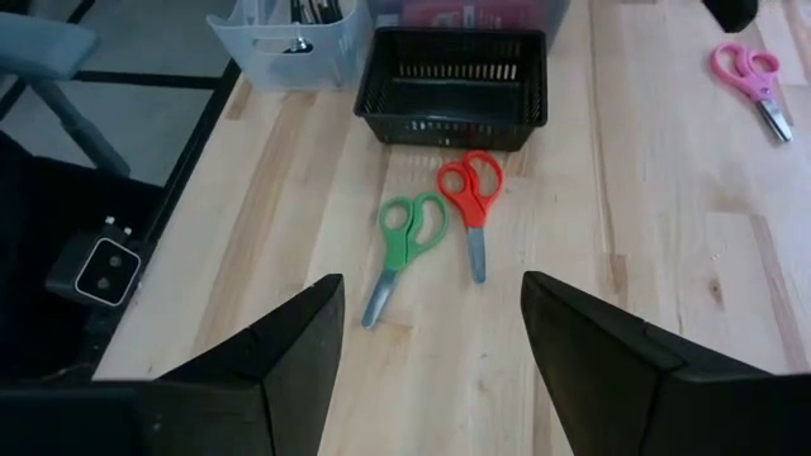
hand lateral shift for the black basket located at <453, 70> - 1.5 inches right
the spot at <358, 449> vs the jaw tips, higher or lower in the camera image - lower
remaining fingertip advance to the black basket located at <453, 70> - 13.4 inches
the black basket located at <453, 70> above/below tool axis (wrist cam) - 2.2 inches up
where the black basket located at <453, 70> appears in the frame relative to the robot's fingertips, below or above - above
